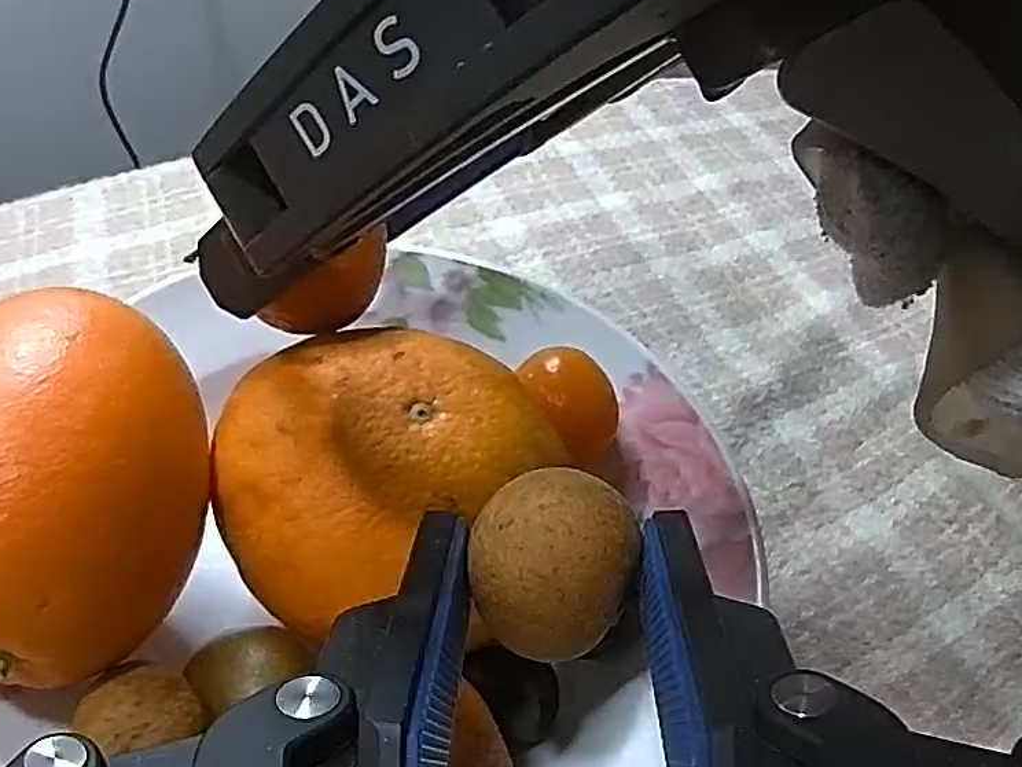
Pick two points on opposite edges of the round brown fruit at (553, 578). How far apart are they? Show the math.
True size ≈ 3.1 cm
Edge pixels: (553, 468), (553, 663)
Size in pixels = 663 - 468 = 195 px
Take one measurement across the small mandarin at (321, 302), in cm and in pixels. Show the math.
True size ≈ 2.7 cm
Edge pixels: (283, 331), (386, 255)
Size in pixels = √((386 - 283)² + (331 - 255)²) = 128 px
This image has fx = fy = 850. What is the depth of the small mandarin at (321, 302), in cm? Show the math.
Depth = focal length × true size / size in pixels = 850 × 2.7 / 128 = 17.9 cm
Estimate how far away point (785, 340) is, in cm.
27.8
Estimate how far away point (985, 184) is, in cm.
9.5
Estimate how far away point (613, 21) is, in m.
0.07
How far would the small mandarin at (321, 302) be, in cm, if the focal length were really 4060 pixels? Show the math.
Depth = focal length × true size / size in pixels = 4060 × 2.7 / 128 = 85.6 cm
